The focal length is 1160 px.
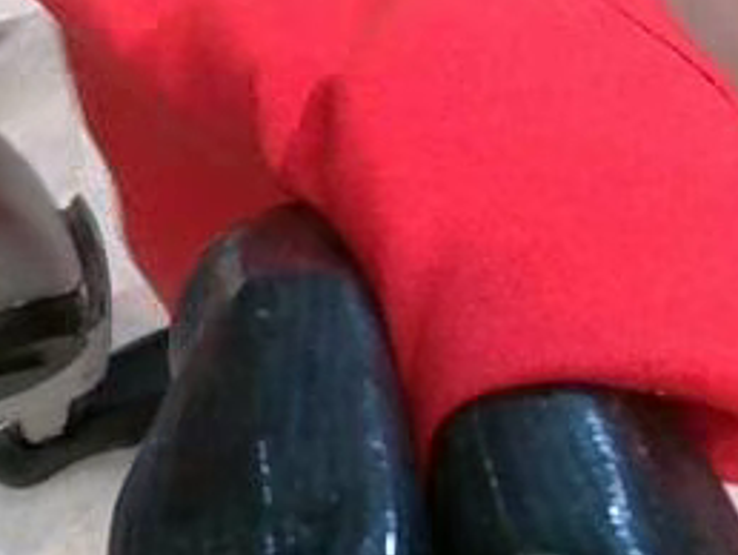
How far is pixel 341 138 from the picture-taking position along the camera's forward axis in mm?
75

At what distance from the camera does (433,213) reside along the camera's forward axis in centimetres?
6.9

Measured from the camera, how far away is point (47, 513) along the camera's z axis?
32.28 inches

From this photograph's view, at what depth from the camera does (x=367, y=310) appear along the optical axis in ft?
0.212

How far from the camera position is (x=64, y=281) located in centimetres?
48.1

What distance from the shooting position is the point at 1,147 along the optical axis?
0.417 metres

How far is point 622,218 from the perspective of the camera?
6.9 centimetres

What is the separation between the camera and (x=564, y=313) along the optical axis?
0.064 meters

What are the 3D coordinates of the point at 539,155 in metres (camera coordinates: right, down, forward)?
(0.010, -0.008, 0.072)

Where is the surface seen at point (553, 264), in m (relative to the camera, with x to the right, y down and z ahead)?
(0.010, -0.001, 0.066)

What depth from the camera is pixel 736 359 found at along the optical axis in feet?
0.213
